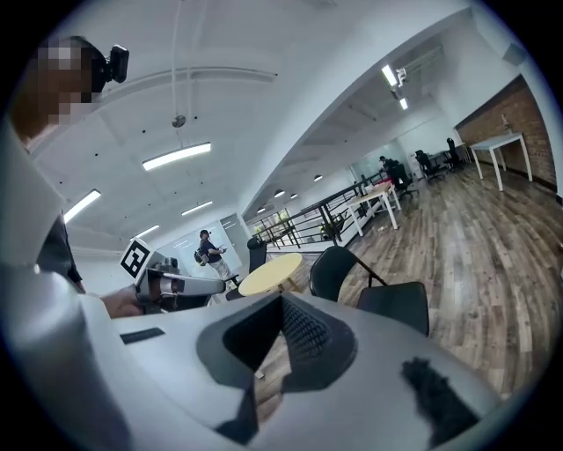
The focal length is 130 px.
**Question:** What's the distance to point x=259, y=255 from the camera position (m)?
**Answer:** approximately 1.815 m

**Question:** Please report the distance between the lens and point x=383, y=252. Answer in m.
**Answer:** approximately 1.604 m

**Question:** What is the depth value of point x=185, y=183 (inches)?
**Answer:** approximately 156.0 in

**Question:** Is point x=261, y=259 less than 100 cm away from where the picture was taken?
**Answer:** no

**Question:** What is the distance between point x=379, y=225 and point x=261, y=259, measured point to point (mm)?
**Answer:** approximately 2544 mm

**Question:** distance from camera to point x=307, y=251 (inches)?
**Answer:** approximately 124.3 in

